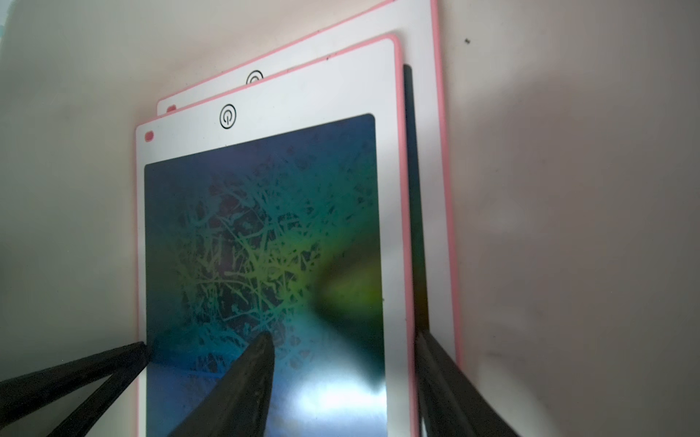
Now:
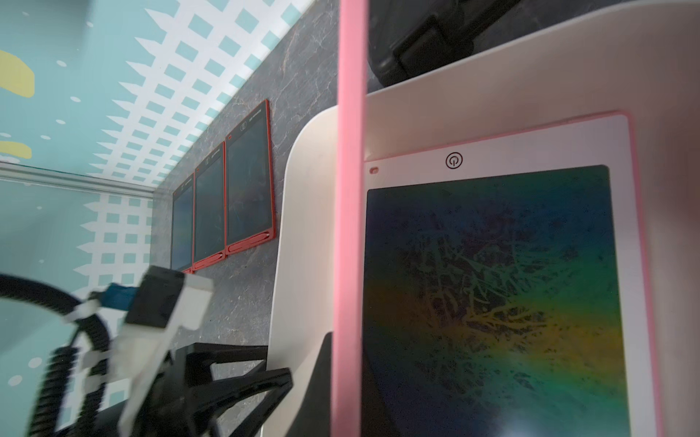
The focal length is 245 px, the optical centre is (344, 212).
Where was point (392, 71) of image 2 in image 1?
out of view
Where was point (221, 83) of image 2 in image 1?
out of view
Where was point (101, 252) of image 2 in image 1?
out of view
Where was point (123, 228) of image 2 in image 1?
out of view
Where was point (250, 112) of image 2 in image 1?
out of view
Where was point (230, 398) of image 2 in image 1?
moved
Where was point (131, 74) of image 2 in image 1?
out of view
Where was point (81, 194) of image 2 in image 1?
out of view
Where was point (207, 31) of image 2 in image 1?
out of view
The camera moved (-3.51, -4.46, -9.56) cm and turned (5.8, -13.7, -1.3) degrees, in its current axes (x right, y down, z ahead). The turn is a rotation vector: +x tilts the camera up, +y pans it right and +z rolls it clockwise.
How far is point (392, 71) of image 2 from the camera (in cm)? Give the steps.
Match in image 1: out of view, so can't triangulate
Depth ≈ 20.3 cm
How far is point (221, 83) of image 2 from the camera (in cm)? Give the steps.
Match in image 1: out of view, so can't triangulate
Depth ≈ 52.4 cm
